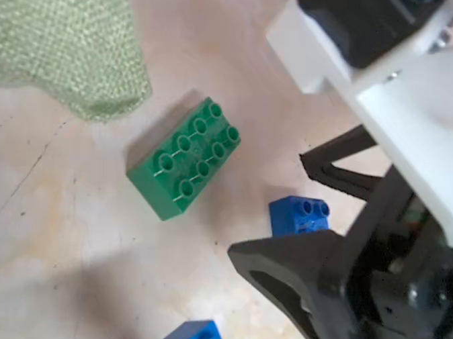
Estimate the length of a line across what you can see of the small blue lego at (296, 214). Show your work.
Real span ≈ 3.6 cm
Edges: (270, 218), (329, 210)
Span in pixels = sqrt((329 - 270)^2 + (218 - 210)^2) = 60 px
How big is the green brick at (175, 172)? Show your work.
Real span ≈ 6.4 cm
Edges: (146, 200), (228, 122)
Span in pixels = sqrt((228 - 146)^2 + (200 - 122)^2) = 113 px
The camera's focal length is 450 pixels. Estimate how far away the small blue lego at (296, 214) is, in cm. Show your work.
Depth = focal length * real span / span in pixels = 450 * 3.6 / 60 = 27.0 cm
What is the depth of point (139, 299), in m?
0.220
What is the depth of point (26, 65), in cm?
12.1
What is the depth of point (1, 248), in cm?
19.1
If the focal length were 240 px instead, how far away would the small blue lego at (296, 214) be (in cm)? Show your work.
Depth = focal length * real span / span in pixels = 240 * 3.6 / 60 = 14.4 cm
